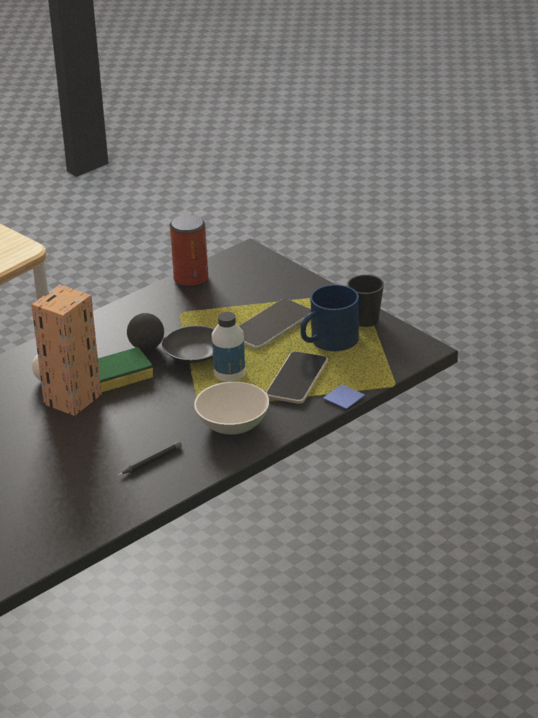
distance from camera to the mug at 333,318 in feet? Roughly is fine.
10ft
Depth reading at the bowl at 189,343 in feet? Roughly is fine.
11ft
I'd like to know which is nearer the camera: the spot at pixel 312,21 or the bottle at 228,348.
the bottle at 228,348
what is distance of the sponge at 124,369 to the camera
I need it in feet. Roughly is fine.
10ft
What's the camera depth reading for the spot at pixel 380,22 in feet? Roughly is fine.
20ft
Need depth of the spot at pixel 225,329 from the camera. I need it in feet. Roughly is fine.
10ft
